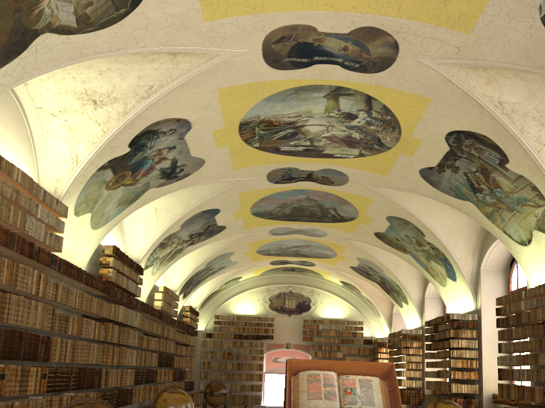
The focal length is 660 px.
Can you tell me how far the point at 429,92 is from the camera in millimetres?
12844

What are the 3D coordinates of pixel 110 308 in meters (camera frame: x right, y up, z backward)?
(-4.08, -2.63, -16.68)

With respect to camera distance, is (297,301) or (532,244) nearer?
(532,244)

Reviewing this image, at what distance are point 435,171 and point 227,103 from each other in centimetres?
576

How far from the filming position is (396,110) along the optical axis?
1405cm

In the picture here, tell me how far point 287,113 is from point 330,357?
82.6 ft

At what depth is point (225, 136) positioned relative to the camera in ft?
51.5

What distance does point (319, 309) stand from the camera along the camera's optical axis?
125ft

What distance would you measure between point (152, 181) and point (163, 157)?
1212 mm

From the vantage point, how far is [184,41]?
11034 millimetres

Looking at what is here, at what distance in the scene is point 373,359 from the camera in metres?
37.3

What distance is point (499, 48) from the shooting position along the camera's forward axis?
10.6 metres

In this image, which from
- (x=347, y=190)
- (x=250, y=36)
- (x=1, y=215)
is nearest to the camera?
(x=1, y=215)

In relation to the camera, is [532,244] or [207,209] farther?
[207,209]

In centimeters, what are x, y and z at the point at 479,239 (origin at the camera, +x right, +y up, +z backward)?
(645, -112, -2043)

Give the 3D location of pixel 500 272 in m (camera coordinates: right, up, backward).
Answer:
(7.21, -2.17, -20.67)

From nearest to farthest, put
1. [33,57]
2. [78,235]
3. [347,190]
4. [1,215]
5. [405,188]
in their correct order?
[33,57]
[1,215]
[78,235]
[405,188]
[347,190]

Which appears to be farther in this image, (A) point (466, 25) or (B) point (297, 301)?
(B) point (297, 301)

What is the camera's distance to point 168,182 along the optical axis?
17.1 m

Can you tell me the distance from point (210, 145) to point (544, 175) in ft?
24.7

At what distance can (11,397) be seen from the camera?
40.3 ft

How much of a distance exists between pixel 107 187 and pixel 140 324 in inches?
275

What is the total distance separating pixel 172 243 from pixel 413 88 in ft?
39.3
